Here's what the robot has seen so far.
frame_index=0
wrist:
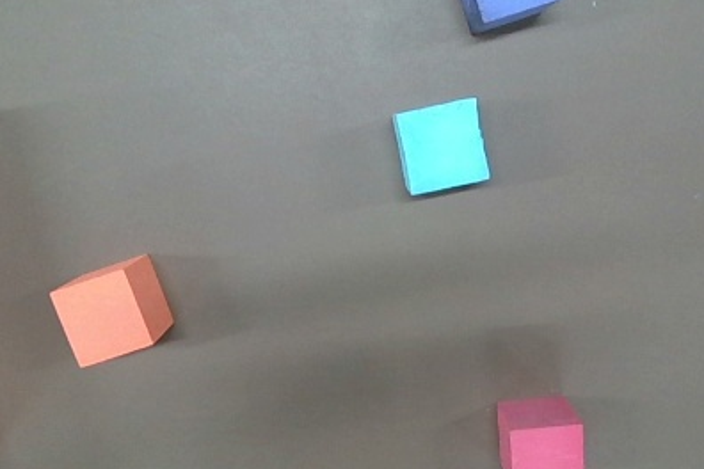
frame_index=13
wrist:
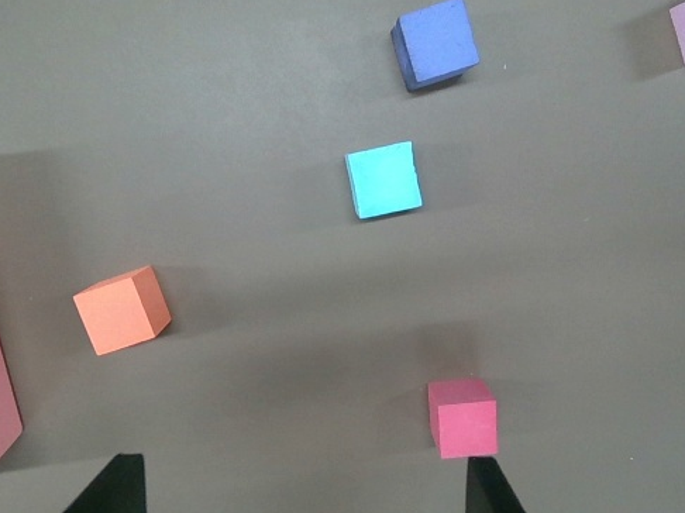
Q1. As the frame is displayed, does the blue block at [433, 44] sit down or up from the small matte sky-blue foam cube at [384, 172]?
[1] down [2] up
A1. [2]

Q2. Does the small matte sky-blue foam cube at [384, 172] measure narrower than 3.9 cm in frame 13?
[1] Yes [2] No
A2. [2]

